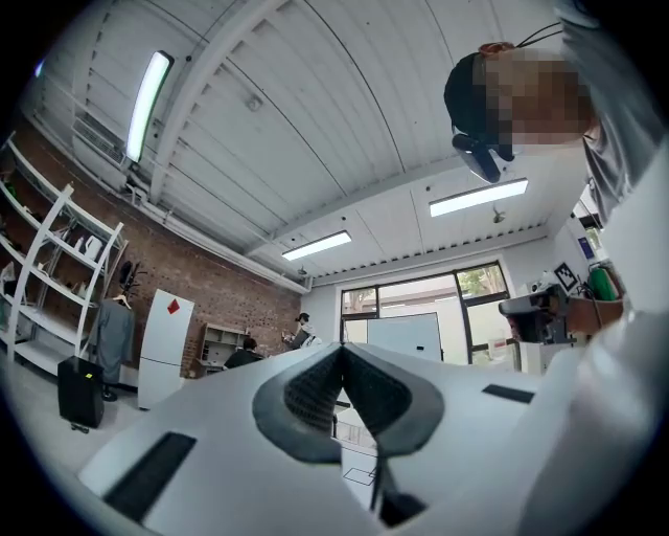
In this image, the depth of the surface at (x=346, y=292) is roughly 404 centimeters.
The picture puts the surface at (x=414, y=254) at a depth of 300 centimeters.
The camera is separated from the surface at (x=248, y=152) by 133 centimeters.
